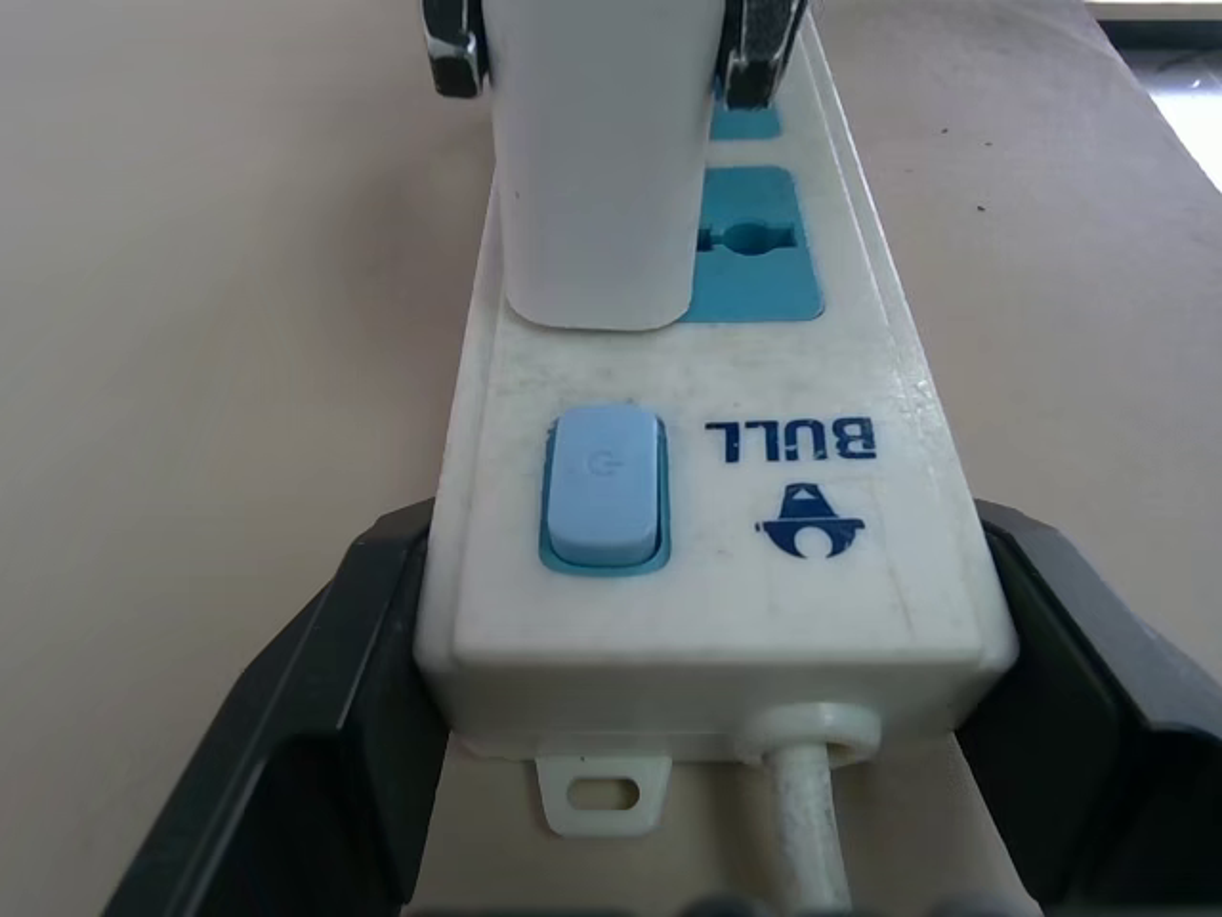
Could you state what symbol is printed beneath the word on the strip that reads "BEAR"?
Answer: The word printed on the strip is "BULL", not "BEAR", and it is accompanied by a dark blue emblem resembling a horned head.
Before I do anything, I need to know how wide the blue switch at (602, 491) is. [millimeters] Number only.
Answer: 13
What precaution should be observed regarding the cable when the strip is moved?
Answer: Avoid pulling or sharply bending it
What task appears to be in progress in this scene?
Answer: Plugging in or unplugging a white adapter
